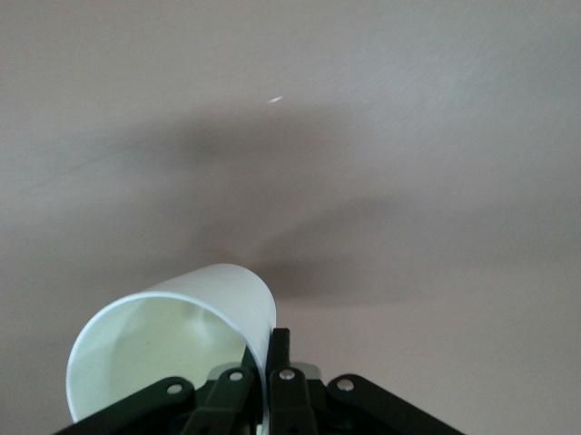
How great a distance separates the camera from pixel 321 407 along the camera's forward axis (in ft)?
0.35

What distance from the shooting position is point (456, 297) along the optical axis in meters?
0.24

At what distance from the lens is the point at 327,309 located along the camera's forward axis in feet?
0.81

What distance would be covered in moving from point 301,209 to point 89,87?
0.507 feet

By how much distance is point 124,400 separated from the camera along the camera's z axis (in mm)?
104

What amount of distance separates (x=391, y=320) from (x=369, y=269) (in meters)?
0.04

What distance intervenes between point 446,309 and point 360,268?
6.7 cm

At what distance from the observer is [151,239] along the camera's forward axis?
0.24m

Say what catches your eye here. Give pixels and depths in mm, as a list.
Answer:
- brown tabletop (363, 136): 215 mm

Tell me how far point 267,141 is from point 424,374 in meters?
0.20

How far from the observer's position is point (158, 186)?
23.2 centimetres

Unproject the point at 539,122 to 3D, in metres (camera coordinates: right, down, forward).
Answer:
(0.147, -0.057, 0.206)

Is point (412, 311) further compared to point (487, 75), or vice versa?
point (412, 311)

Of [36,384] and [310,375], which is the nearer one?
[310,375]

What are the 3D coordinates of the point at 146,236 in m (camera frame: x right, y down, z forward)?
(-0.101, 0.013, 0.242)

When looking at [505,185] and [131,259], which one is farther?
[131,259]

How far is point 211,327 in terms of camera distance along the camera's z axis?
0.21 meters

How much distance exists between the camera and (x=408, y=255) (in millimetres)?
233
